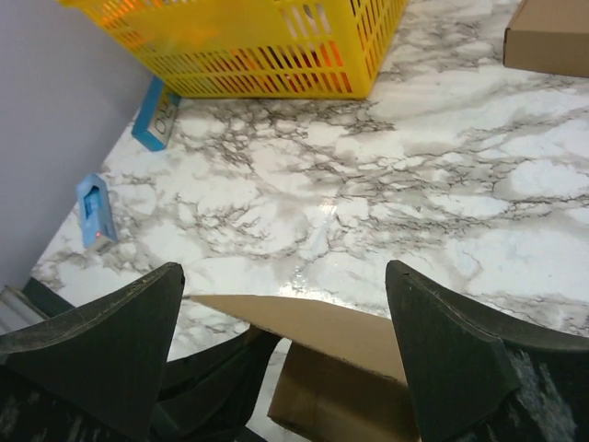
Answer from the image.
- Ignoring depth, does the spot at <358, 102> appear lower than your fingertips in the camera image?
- no
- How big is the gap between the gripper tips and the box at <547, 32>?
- 15.8in
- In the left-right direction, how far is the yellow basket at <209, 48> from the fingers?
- left: 4.4in
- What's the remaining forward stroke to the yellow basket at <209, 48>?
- 16.7in
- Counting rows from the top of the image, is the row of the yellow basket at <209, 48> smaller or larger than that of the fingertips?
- smaller
